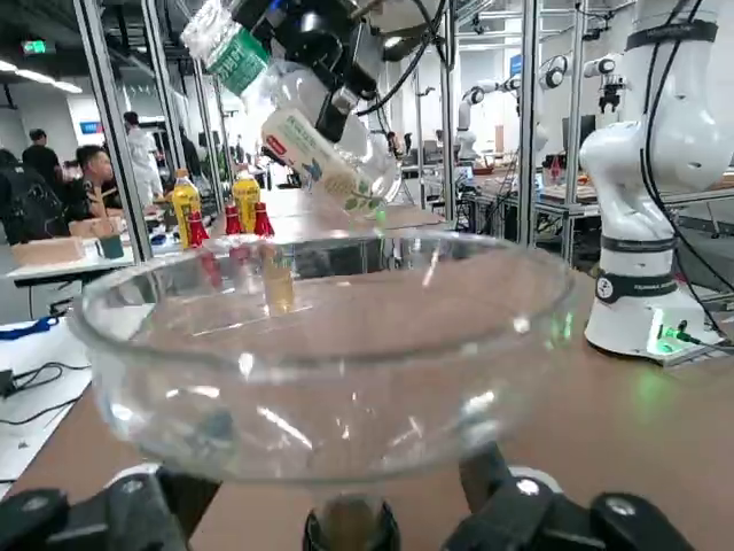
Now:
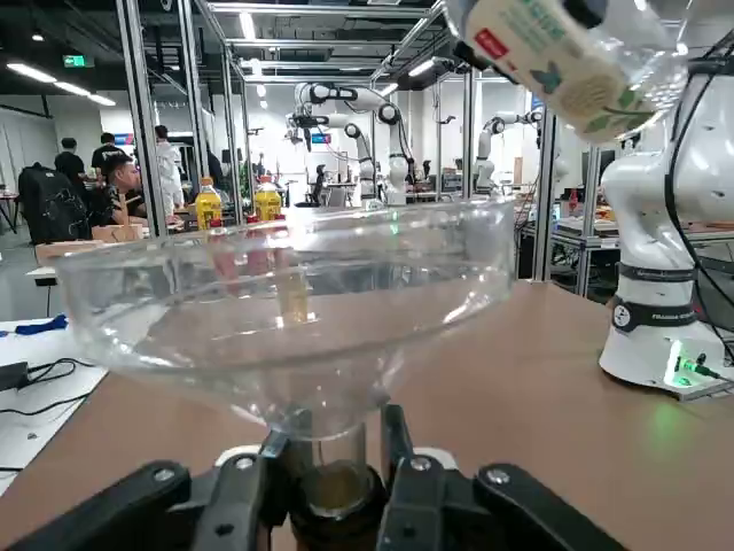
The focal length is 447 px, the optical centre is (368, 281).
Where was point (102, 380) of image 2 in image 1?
[90, 384]
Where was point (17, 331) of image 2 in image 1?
[0, 336]
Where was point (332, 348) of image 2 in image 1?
moved
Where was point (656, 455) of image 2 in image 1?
[641, 424]
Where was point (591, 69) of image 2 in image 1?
moved
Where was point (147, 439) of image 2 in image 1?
hidden
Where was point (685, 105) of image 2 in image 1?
[655, 74]
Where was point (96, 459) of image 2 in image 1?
[90, 465]
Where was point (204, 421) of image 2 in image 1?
hidden
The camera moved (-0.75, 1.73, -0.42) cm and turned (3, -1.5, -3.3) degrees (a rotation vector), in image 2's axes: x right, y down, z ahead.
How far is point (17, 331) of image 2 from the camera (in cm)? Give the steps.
In image 1: (0, 336)
Lens distortion: small
Corrected for the turn = (0, 336) rotated by (-3, 1.5, 3.3) degrees = (14, 338)
Shift in y = 338 - 331 = 7 px, too small to triangulate
Estimated depth ≈ 112.7 cm
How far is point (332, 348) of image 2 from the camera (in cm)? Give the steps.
In image 1: it moved, so can't triangulate
Estimated depth ≈ 11.4 cm
